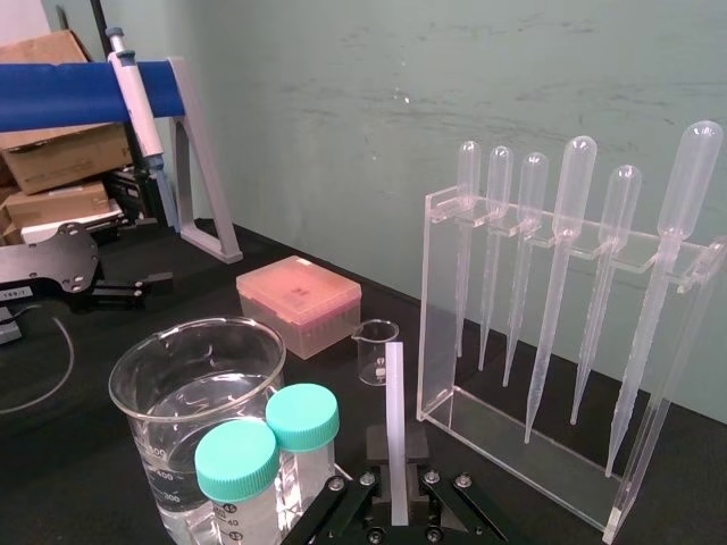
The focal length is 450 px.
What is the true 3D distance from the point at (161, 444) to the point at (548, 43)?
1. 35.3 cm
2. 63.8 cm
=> 2.
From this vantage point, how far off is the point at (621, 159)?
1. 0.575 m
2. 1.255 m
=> 1.
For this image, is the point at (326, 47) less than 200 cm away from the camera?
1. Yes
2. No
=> 1.
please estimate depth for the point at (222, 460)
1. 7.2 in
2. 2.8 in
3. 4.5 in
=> 1.
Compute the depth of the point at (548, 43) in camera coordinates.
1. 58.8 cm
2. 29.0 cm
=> 1.
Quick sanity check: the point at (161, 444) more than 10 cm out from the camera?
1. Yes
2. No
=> 1.
